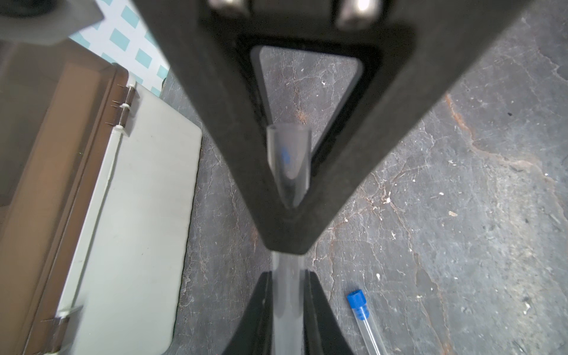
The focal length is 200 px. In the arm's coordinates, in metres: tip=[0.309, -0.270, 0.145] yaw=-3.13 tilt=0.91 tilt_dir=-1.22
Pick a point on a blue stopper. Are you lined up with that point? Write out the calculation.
Blue stopper: at (356, 297)
Going straight down, the gripper lands at: (338, 267)
Offset right in the image ~ 0.016 m
Offset up in the image ~ -0.023 m
Image right, in the arm's axes = (cos(yaw), sin(yaw)) = (cos(-3.13), sin(-3.13)) = (-1.000, -0.012)
Image up, in the arm's axes = (-sin(yaw), cos(yaw)) = (0.012, -1.000)
Move = offset right * image right + offset up * image up = 0.016 * (-1.000, -0.012) + (-0.023) * (0.012, -1.000) = (-0.016, 0.023) m
New position = tip + move = (0.309, -0.270) + (-0.016, 0.023) = (0.293, -0.247) m
Length of the move = sqrt((-0.016)**2 + 0.023**2) = 0.028 m
Lined up (within 0.02 m)? 0.028 >= 0.02, so no
